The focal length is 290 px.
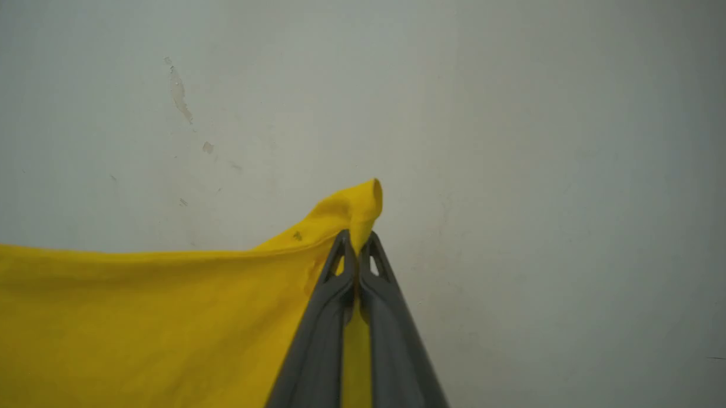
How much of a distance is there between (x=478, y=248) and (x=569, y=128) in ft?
0.590

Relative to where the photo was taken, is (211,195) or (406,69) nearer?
(406,69)

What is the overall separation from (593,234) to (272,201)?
0.425 meters

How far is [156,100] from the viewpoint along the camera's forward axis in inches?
15.66

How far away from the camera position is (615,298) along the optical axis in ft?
1.271

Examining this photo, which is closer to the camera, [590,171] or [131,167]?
[590,171]

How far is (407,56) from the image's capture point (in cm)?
33.7

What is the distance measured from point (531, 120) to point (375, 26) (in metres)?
0.214

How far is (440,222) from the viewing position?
15.21 inches

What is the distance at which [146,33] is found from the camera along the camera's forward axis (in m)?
0.380

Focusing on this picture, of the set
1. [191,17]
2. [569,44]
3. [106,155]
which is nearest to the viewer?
[569,44]

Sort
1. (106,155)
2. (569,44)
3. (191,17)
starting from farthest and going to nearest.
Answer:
(106,155) > (191,17) > (569,44)

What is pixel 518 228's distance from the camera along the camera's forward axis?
1.238 ft

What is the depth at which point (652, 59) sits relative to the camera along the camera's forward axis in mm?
306

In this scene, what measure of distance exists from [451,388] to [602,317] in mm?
244

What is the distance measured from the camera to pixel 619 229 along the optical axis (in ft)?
1.192

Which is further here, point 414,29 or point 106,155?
point 106,155

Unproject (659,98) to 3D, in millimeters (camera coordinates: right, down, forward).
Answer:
(336, -120, 315)

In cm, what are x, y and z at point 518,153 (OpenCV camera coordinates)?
(18.9, -6.2, 35.3)

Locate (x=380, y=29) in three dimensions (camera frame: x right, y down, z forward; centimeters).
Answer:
(2.0, -20.4, 33.3)

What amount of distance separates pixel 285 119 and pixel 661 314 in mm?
575

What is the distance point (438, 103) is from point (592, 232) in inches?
10.12

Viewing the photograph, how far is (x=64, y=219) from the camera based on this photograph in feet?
1.524
